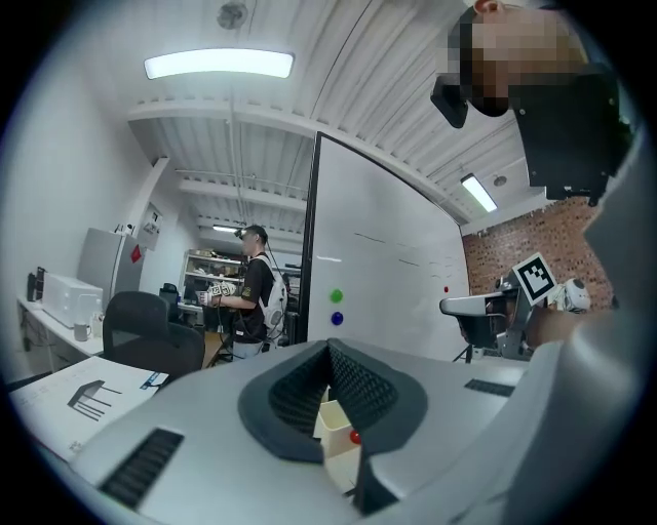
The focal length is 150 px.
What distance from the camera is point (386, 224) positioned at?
50.9 centimetres

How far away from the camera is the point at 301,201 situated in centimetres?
290.8

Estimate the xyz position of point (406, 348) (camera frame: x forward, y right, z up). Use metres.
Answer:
(0.440, 0.253, -0.285)

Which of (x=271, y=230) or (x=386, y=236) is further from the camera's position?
(x=271, y=230)

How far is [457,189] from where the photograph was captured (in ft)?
7.20

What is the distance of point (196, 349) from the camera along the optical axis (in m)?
0.44

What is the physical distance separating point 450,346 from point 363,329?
625 mm

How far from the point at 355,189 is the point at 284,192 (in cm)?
261.6

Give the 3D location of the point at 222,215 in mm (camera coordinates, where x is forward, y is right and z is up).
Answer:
(3427, -2735, 1181)

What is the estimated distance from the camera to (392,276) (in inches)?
18.48

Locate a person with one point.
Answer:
(249, 288)

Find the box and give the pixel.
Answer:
[337, 431]

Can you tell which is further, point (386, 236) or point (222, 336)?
point (222, 336)

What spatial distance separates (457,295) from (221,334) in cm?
193.6

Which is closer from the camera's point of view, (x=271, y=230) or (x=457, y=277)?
(x=457, y=277)

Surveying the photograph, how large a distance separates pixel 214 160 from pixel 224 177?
0.42m

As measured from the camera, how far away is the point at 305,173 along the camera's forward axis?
2225 mm

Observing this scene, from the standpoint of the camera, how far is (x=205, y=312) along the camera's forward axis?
1734 mm

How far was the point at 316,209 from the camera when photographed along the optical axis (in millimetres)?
383
